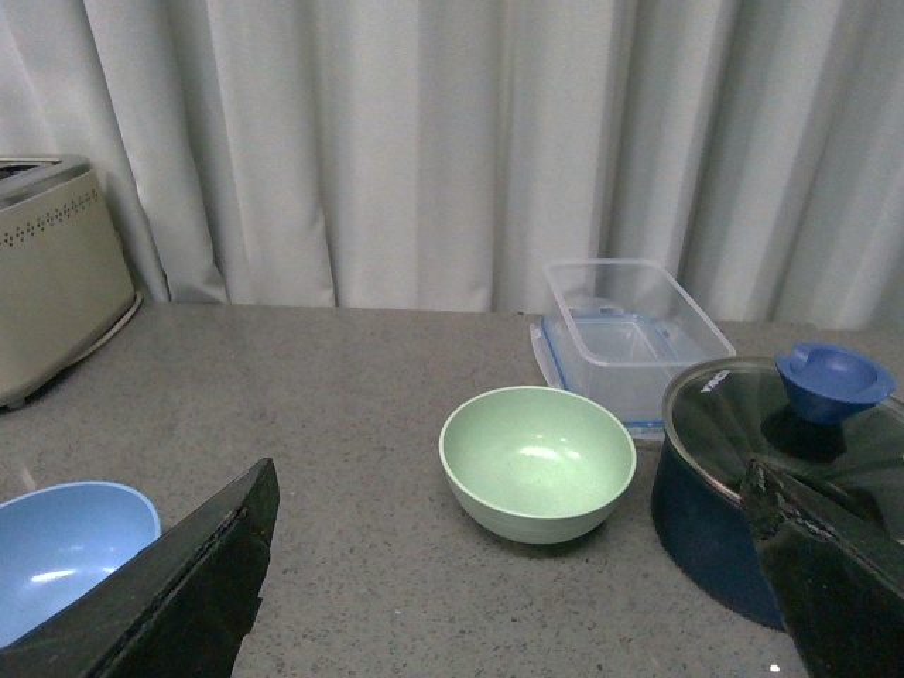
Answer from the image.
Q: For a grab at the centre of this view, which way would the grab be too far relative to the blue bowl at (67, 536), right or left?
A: right
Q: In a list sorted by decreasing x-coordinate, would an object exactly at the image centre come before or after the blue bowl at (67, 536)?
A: before
